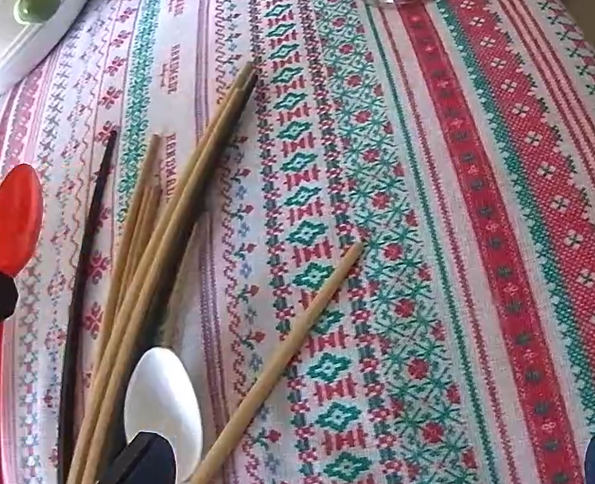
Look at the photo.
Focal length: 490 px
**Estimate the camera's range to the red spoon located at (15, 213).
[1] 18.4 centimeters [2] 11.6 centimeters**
1

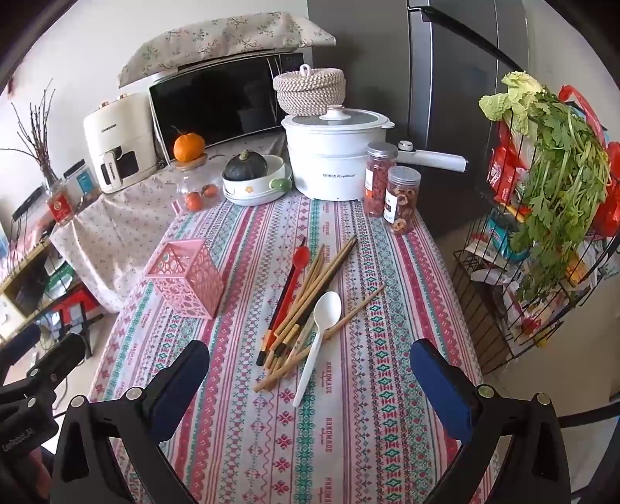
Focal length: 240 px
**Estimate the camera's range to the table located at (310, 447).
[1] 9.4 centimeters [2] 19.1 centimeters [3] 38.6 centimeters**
2

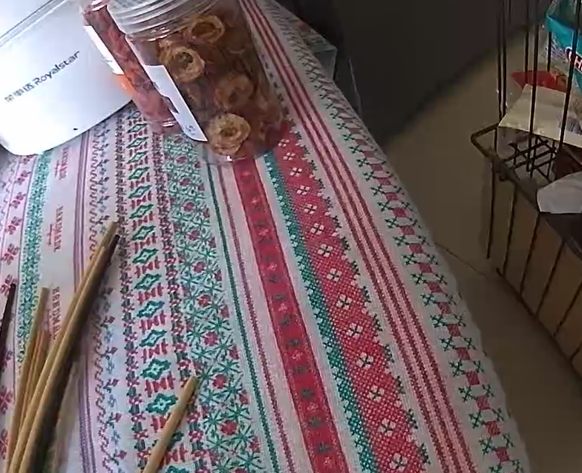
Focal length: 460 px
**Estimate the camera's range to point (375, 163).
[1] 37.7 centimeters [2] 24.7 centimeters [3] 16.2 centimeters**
2

